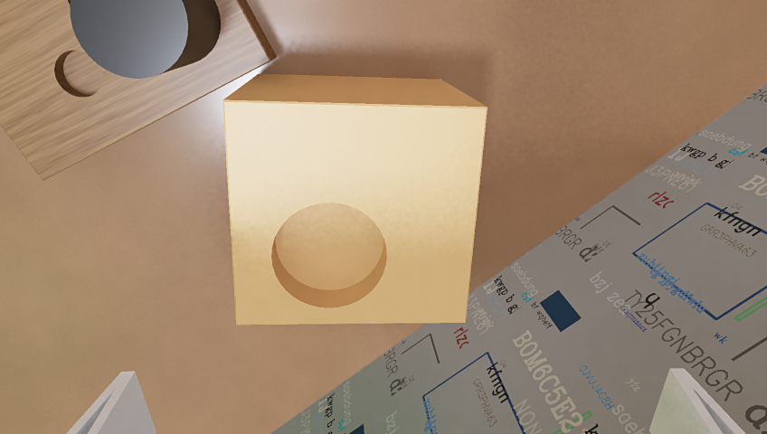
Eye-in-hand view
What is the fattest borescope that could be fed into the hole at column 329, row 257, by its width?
approx. 35 millimetres
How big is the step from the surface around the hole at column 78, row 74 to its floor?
approx. 7 millimetres
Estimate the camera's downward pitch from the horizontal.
approx. 69°
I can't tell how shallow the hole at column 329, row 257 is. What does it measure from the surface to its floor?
approx. 12 millimetres
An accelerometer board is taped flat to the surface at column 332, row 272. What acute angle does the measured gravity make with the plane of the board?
approx. 90°
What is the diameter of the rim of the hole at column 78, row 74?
approx. 16 millimetres
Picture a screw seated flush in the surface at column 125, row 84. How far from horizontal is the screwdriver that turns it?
approx. 90°
